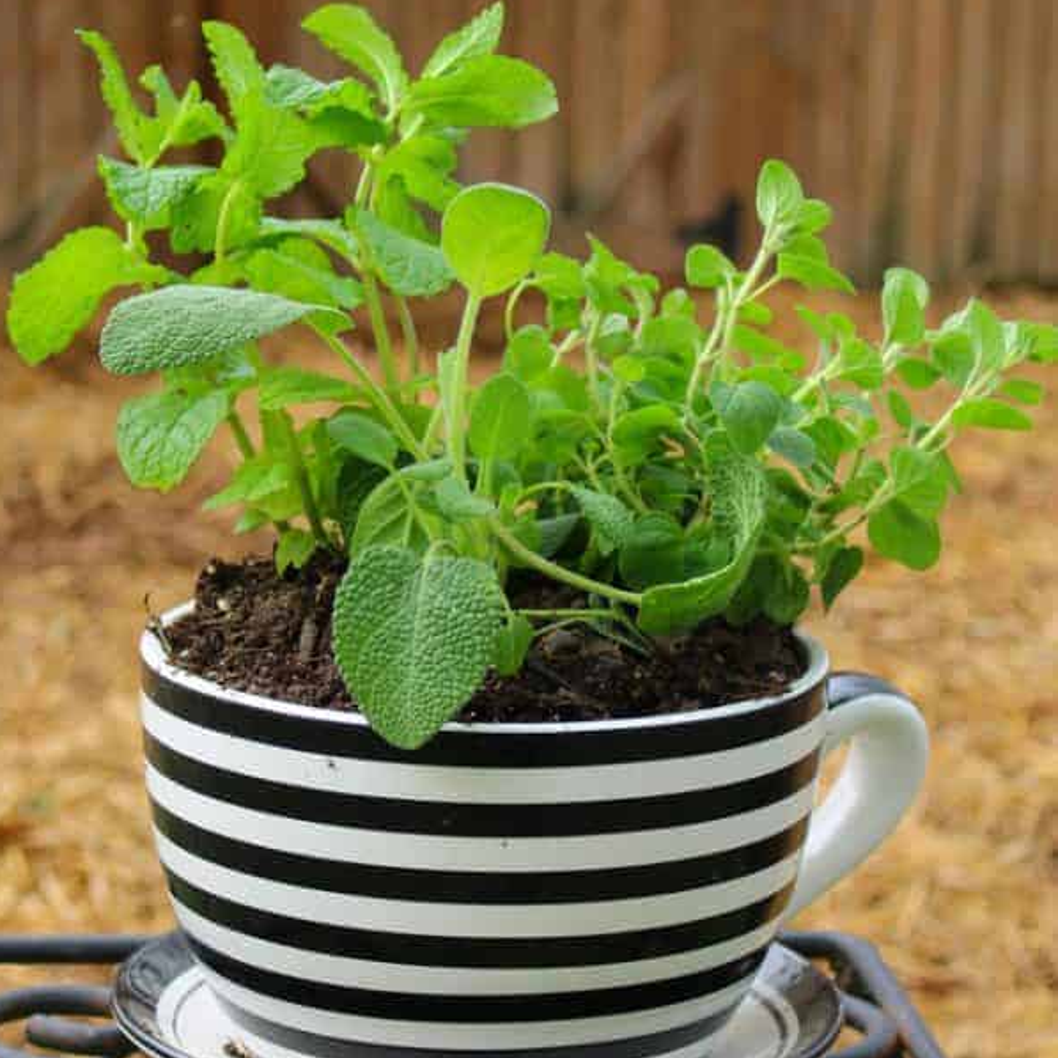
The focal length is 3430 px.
Q1. I need the actual distance from the black and white striped teacup @ (507, 872) to the point at (399, 996), not the on-screen one.
A1. 5.1 centimeters

Q2. Could you tell me how far apart the point at (316, 722) and the point at (661, 844) really are?
A2. 10.5 centimeters

Q3. Can you tell how far the black and white striped teacup is from the camera?
A3. 97.3 centimeters

